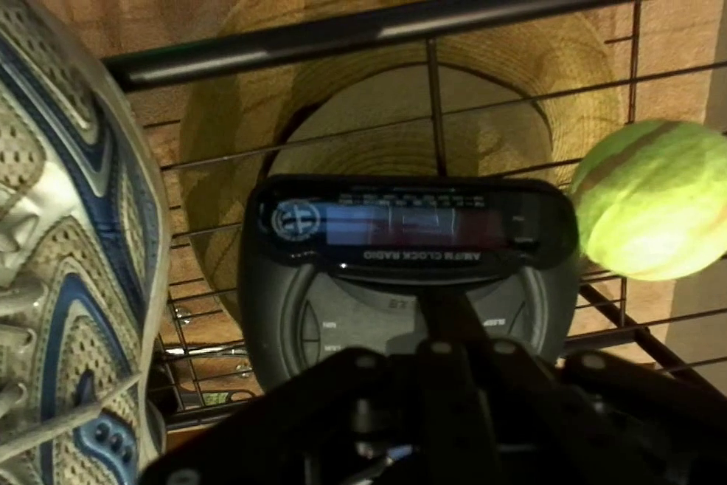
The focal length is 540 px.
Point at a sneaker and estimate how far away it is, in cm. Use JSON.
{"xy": [12, 258], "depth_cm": 17.5}
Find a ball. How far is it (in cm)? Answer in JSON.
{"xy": [663, 198], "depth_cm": 20.4}
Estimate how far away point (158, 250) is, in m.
0.217
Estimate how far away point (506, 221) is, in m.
0.202
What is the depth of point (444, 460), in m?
0.083
